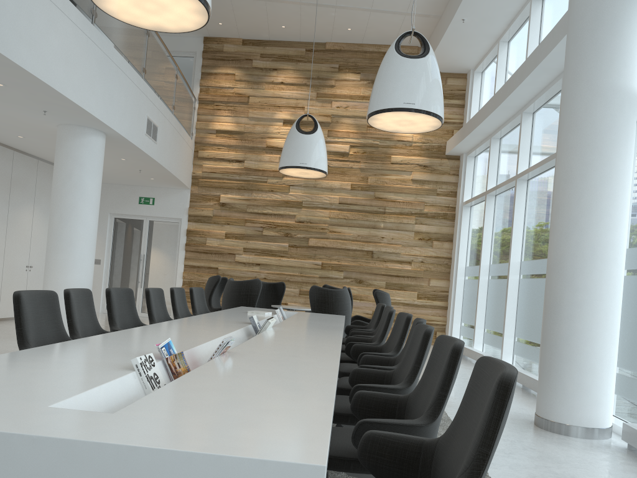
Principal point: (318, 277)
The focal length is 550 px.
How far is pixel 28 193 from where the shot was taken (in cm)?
1033

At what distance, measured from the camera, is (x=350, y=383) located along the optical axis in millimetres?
3736

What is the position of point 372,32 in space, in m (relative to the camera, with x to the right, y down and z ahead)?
(1.18, -5.33, 11.99)

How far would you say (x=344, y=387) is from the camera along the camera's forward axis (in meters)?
4.02

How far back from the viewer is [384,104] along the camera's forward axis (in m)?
6.01

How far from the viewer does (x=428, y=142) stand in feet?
40.9

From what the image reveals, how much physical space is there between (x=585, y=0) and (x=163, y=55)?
7282 mm

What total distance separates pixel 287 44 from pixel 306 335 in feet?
33.5

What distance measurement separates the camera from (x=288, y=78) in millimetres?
12756

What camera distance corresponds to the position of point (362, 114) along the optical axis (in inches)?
496

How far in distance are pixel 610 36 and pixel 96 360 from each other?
506cm

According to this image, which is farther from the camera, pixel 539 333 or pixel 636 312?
pixel 539 333

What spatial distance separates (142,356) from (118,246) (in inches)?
457

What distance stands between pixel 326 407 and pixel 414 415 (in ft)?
3.07

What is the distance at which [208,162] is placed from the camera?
42.4 ft

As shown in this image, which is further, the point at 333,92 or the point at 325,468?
the point at 333,92

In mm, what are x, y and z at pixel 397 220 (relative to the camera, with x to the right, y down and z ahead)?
(1792, -1278, 12463)

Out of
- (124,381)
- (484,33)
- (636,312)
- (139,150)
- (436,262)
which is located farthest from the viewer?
(436,262)

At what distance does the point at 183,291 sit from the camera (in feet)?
22.4

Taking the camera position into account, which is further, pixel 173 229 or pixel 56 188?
pixel 173 229

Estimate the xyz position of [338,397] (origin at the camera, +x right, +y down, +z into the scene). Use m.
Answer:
(0.13, 0.77, 3.55)

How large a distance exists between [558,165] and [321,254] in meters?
7.74

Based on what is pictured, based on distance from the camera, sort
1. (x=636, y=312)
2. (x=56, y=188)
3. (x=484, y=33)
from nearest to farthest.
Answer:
(x=636, y=312), (x=56, y=188), (x=484, y=33)
